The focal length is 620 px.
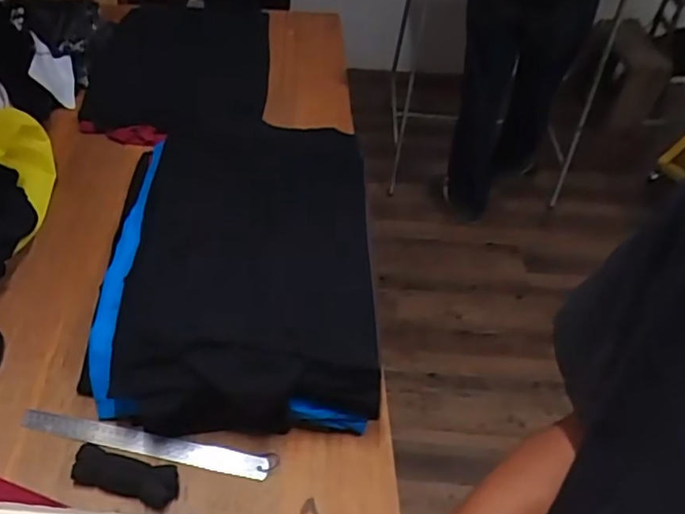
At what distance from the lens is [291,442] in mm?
790

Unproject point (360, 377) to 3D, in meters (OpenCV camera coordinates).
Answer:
(0.020, 0.149, 0.765)

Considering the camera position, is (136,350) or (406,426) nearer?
(136,350)

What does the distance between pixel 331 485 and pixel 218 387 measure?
7.49 inches

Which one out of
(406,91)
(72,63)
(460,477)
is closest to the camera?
(72,63)

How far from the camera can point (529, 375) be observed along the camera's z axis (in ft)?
6.477

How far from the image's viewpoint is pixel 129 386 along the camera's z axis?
71.4 centimetres

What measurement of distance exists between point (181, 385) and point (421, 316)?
1.365m

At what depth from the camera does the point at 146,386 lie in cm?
71.4

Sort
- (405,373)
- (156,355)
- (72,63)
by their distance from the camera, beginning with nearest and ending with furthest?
(156,355)
(72,63)
(405,373)

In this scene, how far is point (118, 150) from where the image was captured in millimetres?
1139

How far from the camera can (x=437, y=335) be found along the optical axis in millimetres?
1978

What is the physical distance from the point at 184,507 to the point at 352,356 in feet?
0.908

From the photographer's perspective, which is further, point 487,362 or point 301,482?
point 487,362

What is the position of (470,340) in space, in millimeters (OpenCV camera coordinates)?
(388, 264, 2004)

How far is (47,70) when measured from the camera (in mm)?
1154

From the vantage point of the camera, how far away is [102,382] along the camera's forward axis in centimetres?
76.7

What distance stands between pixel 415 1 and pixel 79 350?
7.800 feet

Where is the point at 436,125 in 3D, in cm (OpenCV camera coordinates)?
(37.2, -53.7, 266.6)

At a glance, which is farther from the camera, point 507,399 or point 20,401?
point 507,399

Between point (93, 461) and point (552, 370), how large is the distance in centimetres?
157.2

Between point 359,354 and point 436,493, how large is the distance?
0.989 metres

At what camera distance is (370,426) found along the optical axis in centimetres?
81.4
